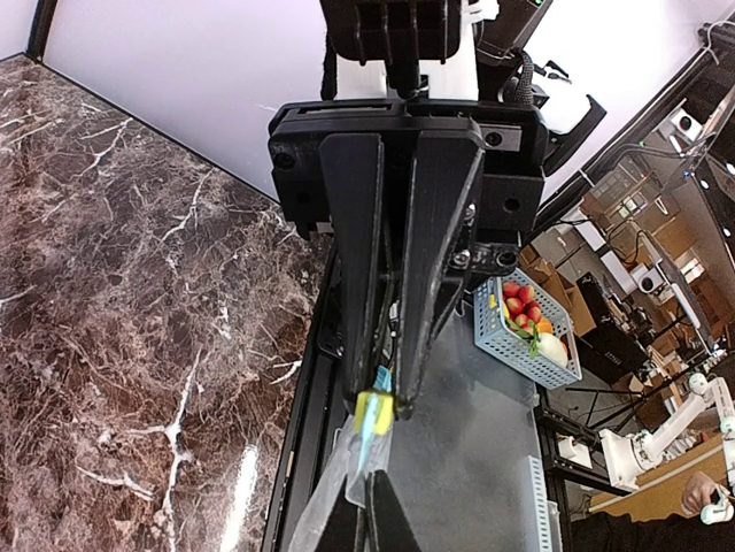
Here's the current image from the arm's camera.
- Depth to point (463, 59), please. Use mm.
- 115 millimeters
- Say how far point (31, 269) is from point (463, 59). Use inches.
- 17.0 inches
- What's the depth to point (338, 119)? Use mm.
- 126 millimeters
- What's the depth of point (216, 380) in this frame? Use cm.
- 38.7 centimeters
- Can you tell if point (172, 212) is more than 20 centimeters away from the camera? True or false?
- True
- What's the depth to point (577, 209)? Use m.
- 0.635 meters
